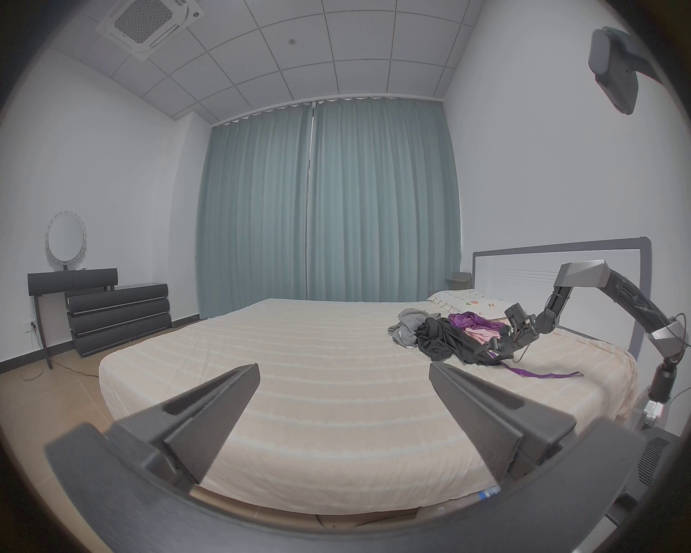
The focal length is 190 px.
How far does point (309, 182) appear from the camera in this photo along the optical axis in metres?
1.93

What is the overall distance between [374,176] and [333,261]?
3.382 feet

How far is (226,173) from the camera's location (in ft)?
6.61

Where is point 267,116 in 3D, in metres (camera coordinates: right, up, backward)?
(-1.054, 2.184, -1.931)

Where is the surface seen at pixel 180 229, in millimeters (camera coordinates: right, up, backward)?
(-2089, 602, -1841)

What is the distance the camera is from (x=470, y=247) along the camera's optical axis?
5.381 ft

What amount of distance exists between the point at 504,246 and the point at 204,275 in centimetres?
324.1

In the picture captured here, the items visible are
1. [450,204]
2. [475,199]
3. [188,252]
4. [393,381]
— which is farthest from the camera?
[188,252]

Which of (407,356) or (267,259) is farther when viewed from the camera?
(267,259)

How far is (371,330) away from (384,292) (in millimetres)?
1077

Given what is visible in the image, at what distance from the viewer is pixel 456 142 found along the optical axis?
1630 millimetres

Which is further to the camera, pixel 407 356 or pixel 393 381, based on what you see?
pixel 407 356

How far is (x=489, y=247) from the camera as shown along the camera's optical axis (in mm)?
1318

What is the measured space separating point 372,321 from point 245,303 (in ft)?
5.65

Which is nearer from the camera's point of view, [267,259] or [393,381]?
[393,381]

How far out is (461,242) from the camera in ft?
5.94

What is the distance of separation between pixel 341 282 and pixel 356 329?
108.5cm

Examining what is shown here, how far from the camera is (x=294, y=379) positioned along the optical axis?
482mm

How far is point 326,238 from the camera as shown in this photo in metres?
1.96

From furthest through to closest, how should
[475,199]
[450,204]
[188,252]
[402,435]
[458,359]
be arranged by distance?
[188,252], [450,204], [475,199], [458,359], [402,435]

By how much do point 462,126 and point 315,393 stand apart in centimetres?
251.7

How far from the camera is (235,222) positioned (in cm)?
203.5

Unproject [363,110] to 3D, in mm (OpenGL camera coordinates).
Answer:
(225, 2049, -1818)
